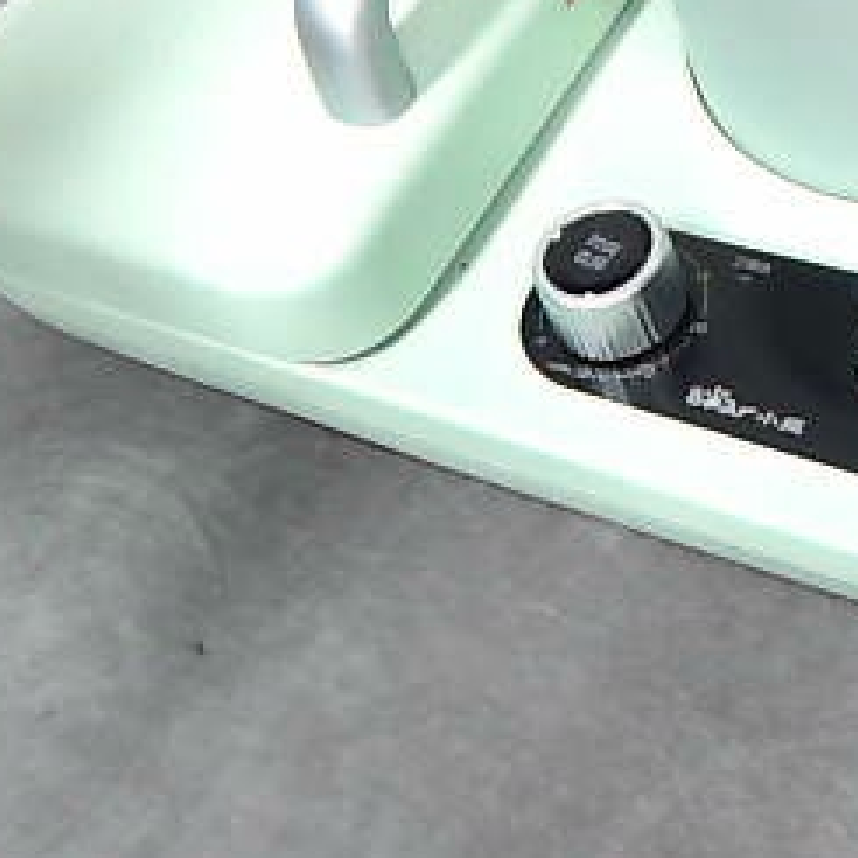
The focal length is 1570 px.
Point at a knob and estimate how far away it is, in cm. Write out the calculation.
Position in the image: (611, 274)
Opposite edges: (582, 210), (637, 350)
Size in pixels = √((637 − 582)² + (350 − 210)²) = 150 px
Physical size ≈ 3.7 cm
Distance = focal length × physical size / size in pixels = 1570 × 3.7 / 150 = 38.7 cm
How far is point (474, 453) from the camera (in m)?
0.387
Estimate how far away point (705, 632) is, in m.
0.392
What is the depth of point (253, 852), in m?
0.395
